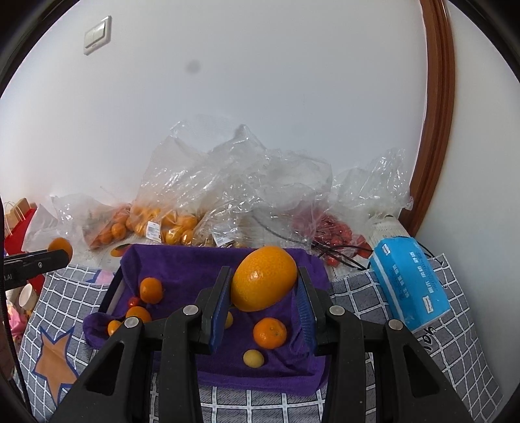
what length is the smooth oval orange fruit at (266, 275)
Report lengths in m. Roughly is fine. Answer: 0.04 metres
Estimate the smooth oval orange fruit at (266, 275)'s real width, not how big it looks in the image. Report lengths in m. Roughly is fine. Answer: 0.03 metres
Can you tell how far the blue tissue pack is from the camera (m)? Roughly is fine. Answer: 0.20 metres
